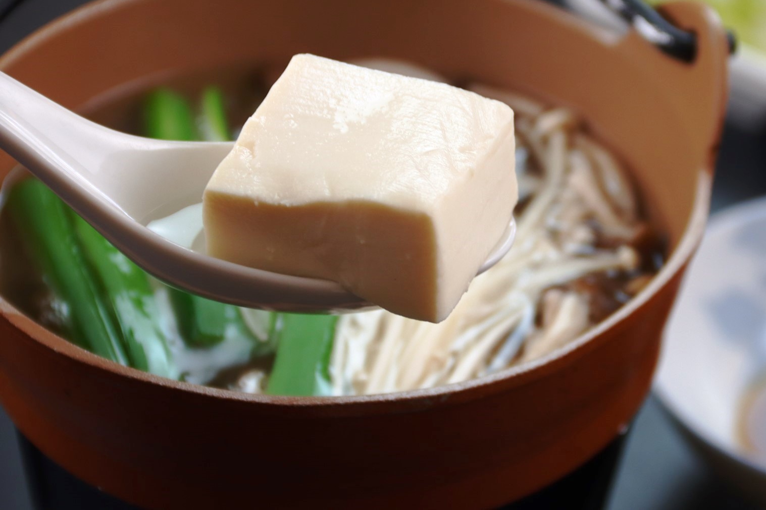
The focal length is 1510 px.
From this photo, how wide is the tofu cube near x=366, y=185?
47mm
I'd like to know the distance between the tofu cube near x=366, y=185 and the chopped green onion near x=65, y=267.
82mm
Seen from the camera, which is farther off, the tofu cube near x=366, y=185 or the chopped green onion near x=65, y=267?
the chopped green onion
